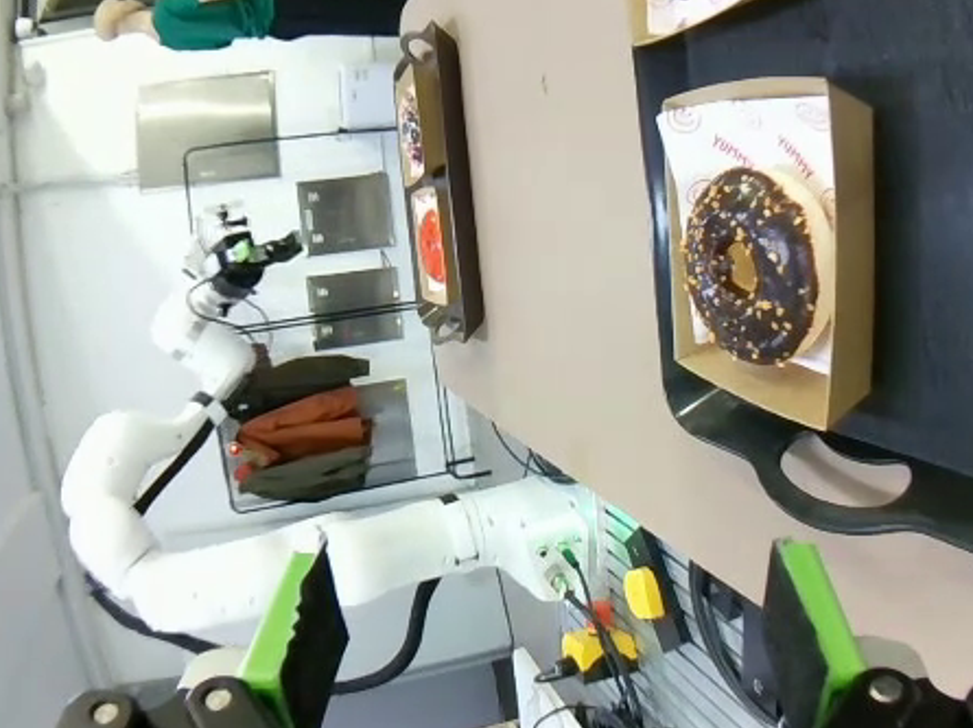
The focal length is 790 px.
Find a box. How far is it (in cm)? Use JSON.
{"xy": [810, 396], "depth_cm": 33.1}
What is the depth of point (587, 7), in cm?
54.3
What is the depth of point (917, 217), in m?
0.291
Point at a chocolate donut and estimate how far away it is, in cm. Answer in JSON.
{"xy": [742, 221], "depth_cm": 35.0}
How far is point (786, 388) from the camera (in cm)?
34.6
